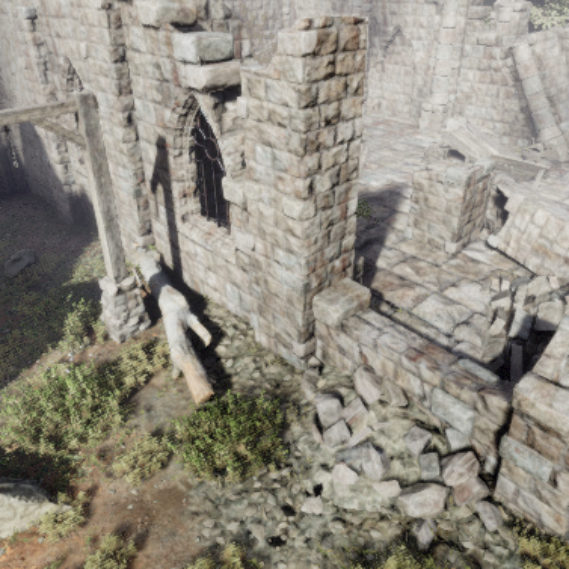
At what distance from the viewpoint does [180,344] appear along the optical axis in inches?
341

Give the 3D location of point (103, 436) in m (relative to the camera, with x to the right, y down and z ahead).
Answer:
(-2.75, 2.25, 7.87)

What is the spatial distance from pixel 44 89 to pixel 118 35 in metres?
4.96

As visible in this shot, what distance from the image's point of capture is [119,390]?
8760 mm

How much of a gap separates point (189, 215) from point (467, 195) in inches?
246

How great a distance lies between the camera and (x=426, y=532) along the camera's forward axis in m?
6.20

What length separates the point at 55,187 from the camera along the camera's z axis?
15.2m

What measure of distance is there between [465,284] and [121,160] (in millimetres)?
8126

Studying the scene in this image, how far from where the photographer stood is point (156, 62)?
8813 millimetres

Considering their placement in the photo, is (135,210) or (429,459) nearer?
(429,459)

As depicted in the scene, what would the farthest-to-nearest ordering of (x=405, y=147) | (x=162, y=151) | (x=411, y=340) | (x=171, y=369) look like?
(x=405, y=147) > (x=162, y=151) > (x=171, y=369) > (x=411, y=340)

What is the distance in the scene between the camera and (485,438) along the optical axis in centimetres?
665

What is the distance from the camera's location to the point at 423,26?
1880cm

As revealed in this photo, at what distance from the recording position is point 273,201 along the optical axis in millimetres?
7421

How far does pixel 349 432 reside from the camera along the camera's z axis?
714 centimetres

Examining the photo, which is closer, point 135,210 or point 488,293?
point 488,293

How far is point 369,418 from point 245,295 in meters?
3.67

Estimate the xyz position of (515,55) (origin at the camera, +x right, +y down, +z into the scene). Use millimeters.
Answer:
(8464, -8414, 16414)

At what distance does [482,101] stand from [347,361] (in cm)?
1512

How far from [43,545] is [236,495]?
2.39m

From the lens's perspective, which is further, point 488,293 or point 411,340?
point 488,293

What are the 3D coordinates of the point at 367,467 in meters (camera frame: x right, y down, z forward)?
(1.09, 2.33, 6.70)

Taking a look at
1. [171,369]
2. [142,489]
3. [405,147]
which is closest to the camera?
[142,489]
